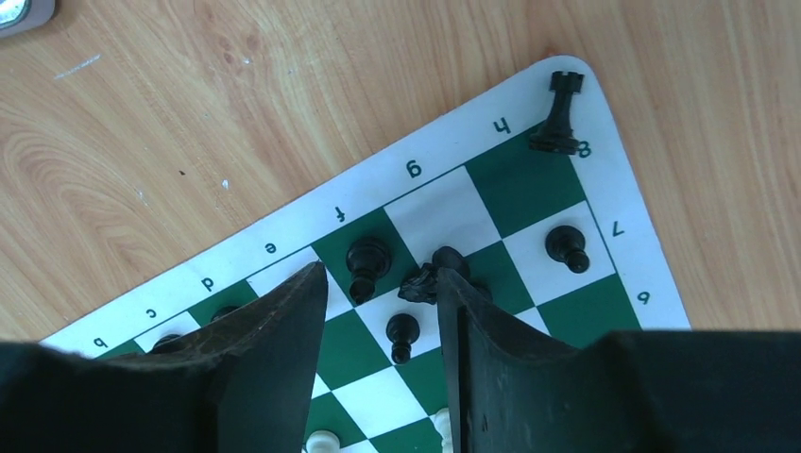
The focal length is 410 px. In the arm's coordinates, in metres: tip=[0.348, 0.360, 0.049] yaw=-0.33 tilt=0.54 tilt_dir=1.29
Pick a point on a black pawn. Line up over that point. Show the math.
Black pawn: pixel (402, 335)
Going straight down, the gripper lands at: (385, 247)
Offset right in the image ≈ 0.007 m
Offset up in the image ≈ -0.042 m
Image right, in the arm's axes = (cos(yaw), sin(yaw)) = (cos(-0.33), sin(-0.33)) = (0.946, -0.324)
Image up, in the arm's axes = (-sin(yaw), cos(yaw)) = (0.324, 0.946)
Move = offset right · image right + offset up · image up = 0.007 · (0.946, -0.324) + (-0.042) · (0.324, 0.946) = (-0.007, -0.042) m
Goal = tip + move = (0.348, 0.360) + (-0.007, -0.042) = (0.341, 0.318) m
Distance to move = √((-0.007)² + (-0.042)²) = 0.043 m
Lined up to begin with (within 0.02 m)? 0.043 ≥ 0.02, so no
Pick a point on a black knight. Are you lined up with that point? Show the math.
Black knight: pixel (425, 280)
Going straight down, the gripper lands at: (385, 247)
Offset right in the image ≈ 0.017 m
Offset up in the image ≈ -0.013 m
Image right, in the arm's axes = (cos(yaw), sin(yaw)) = (cos(-0.33), sin(-0.33)) = (0.946, -0.324)
Image up, in the arm's axes = (-sin(yaw), cos(yaw)) = (0.324, 0.946)
Move = offset right · image right + offset up · image up = 0.017 · (0.946, -0.324) + (-0.013) · (0.324, 0.946) = (0.012, -0.018) m
Goal = tip + move = (0.348, 0.360) + (0.012, -0.018) = (0.360, 0.342) m
Distance to move = √(0.012² + (-0.018)²) = 0.022 m
Lined up (within 0.02 m)? 0.022 ≥ 0.02, so no
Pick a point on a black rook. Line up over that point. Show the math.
Black rook: pixel (560, 113)
Going straight down, the gripper lands at: (385, 247)
Offset right in the image ≈ 0.065 m
Offset up in the image ≈ 0.055 m
Image right, in the arm's axes = (cos(yaw), sin(yaw)) = (cos(-0.33), sin(-0.33)) = (0.946, -0.324)
Image up, in the arm's axes = (-sin(yaw), cos(yaw)) = (0.324, 0.946)
Move = offset right · image right + offset up · image up = 0.065 · (0.946, -0.324) + 0.055 · (0.324, 0.946) = (0.079, 0.031) m
Goal = tip + move = (0.348, 0.360) + (0.079, 0.031) = (0.427, 0.391) m
Distance to move = √(0.079² + 0.031²) = 0.085 m
Lined up to begin with (within 0.02 m)? 0.085 ≥ 0.02, so no
